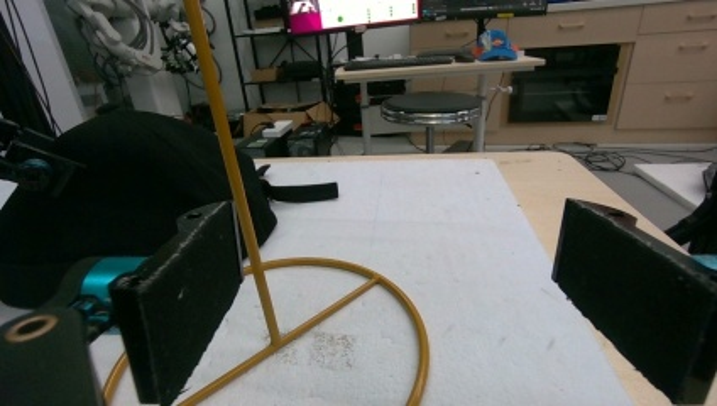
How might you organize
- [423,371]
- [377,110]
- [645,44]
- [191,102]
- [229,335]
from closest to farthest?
1. [423,371]
2. [229,335]
3. [377,110]
4. [645,44]
5. [191,102]

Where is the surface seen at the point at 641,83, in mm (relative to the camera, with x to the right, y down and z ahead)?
(1685, -712, 2155)

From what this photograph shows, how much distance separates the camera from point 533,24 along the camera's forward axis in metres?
2.15

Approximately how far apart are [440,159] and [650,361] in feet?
1.23

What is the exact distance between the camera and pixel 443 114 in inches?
41.40

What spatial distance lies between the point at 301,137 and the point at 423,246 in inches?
61.54

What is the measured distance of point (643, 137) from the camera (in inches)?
88.76

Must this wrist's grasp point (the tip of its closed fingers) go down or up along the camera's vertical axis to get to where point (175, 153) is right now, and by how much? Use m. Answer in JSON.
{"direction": "up", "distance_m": 0.044}

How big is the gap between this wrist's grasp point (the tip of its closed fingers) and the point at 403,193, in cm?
24.4

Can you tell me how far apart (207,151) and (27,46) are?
238.6 cm

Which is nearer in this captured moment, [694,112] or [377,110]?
[377,110]

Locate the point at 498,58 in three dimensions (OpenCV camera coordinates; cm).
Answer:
(53.7, -55.5, 139.1)

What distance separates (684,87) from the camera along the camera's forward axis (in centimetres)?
211.5

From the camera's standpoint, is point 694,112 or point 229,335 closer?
point 229,335

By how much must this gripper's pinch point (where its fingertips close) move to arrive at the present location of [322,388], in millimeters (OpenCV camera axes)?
(-25, 76, 55)

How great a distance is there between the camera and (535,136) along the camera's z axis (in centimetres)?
239.5

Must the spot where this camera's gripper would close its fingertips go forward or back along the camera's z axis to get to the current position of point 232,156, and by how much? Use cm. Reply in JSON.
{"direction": "forward", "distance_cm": 2.6}

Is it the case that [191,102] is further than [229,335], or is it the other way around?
[191,102]

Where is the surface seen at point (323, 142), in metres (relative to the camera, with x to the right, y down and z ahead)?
(-0.176, -0.324, 1.949)

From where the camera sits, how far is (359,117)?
2794 millimetres

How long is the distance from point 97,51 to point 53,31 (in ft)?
1.34

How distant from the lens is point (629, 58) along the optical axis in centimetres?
212.2

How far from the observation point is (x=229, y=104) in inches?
129.72

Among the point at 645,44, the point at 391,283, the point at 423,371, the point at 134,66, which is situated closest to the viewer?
the point at 423,371

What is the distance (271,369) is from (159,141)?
17.2 cm

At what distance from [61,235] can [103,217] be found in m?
0.03

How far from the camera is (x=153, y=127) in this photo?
0.26m
